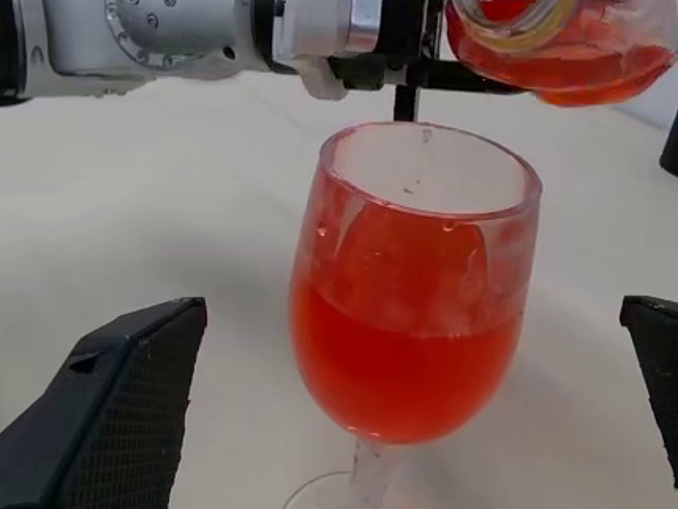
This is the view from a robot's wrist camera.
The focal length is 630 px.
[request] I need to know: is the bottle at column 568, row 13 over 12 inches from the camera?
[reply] No
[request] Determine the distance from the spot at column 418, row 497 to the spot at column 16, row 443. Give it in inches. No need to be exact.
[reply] Measured point to point, the spot at column 418, row 497 and the spot at column 16, row 443 are 10 inches apart.
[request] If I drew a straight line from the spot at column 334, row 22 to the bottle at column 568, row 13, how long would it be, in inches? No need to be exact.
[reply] The spot at column 334, row 22 and the bottle at column 568, row 13 sit about 3 inches from each other.
